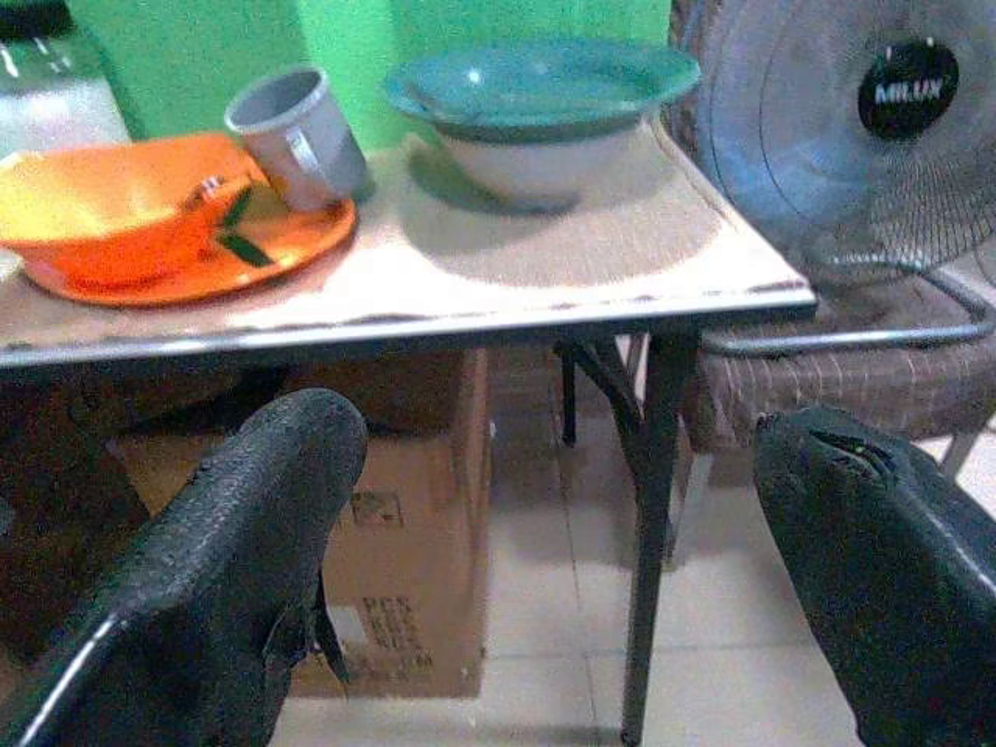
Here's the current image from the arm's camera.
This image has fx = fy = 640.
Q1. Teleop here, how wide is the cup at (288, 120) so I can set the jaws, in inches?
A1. Around 2.6 inches

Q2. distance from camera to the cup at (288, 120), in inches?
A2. Around 15.7 inches

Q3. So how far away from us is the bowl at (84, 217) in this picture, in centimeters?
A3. Around 42.8 centimeters

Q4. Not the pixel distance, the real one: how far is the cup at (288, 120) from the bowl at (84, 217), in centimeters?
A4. Around 16.0 centimeters

